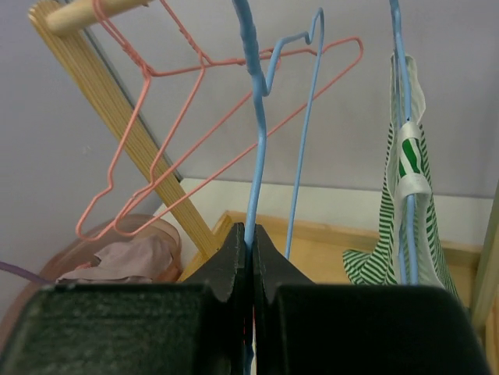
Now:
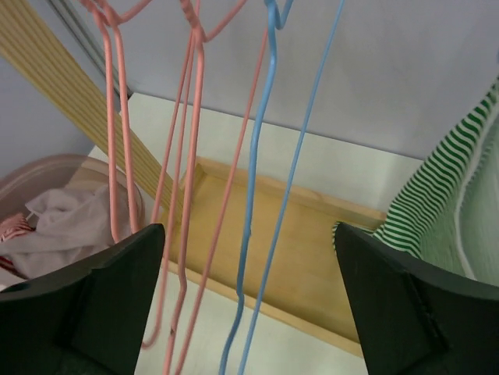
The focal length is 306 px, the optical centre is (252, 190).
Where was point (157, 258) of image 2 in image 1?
on the gripper
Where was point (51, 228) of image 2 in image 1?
[109, 264]
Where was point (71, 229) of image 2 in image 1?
[124, 264]
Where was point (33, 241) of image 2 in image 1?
[95, 272]
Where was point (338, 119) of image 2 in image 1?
[340, 169]
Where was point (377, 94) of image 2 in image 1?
[361, 138]
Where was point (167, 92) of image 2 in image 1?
[207, 172]
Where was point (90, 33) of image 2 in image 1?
[154, 135]
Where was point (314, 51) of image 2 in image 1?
[305, 114]
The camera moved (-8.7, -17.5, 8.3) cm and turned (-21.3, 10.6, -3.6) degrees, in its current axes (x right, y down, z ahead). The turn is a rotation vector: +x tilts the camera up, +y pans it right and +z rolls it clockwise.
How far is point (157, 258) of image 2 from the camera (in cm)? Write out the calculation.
Match in image 1: it moves with the camera, so can't triangulate
Depth ≈ 14.0 cm
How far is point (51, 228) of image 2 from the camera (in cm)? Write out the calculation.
Match in image 1: (109, 264)
Lens distortion: small
Without the rotation = (109, 264) rotated by (21.3, -10.6, 3.6) degrees = (34, 138)
Parallax in y = 138 − 228 = -90 px
Pixels from centre = 138 − 190 = -52 px
Depth = (focal length × move down − pixels from centre × move ahead) / parallax = (306 × (-17.5) − (-52) × 8.3) / (-90) = (-5355 − (-431.6)) / (-90) = -4923.4 / (-90) = 54.7 cm
